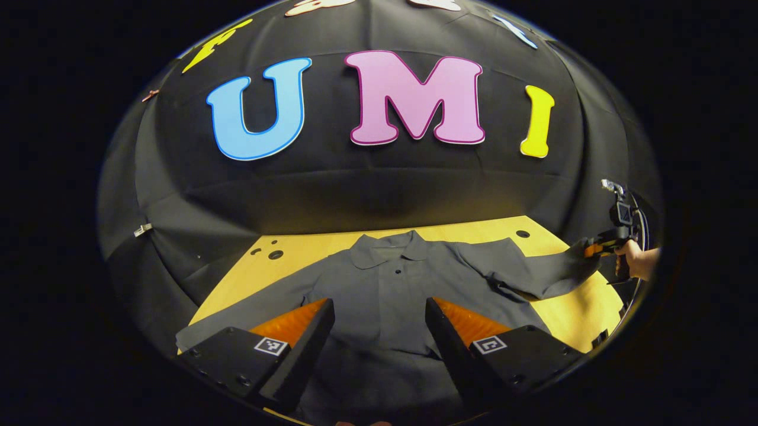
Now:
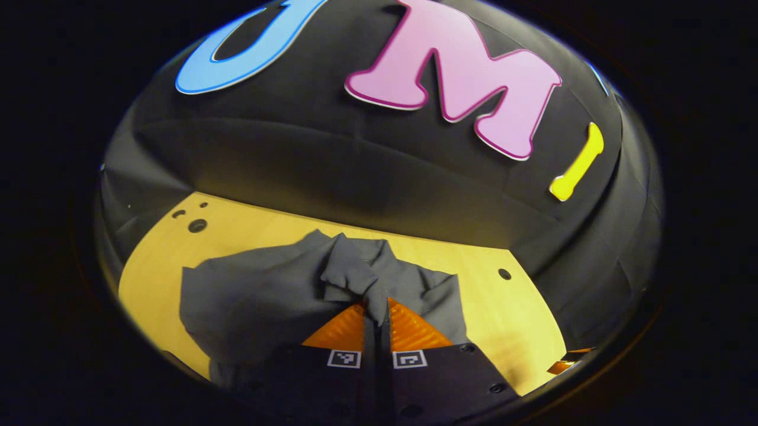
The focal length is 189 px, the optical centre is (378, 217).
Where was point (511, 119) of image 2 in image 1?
[456, 118]
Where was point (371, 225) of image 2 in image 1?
[404, 225]
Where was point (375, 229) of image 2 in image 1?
[408, 227]
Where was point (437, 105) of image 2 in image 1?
[406, 132]
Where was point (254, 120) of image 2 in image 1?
[303, 173]
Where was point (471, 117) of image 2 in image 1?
[429, 130]
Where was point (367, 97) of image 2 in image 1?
[366, 142]
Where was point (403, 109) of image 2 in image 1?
[389, 142]
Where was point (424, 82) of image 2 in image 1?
[391, 121]
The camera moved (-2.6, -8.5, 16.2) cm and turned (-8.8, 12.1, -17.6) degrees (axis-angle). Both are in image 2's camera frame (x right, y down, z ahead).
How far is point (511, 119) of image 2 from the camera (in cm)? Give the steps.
In image 1: (456, 118)
Lens distortion: too large to triangulate
Depth ~ 22.2 cm
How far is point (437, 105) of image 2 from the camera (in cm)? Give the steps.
In image 1: (406, 132)
Lens distortion: too large to triangulate
Depth ~ 22.3 cm
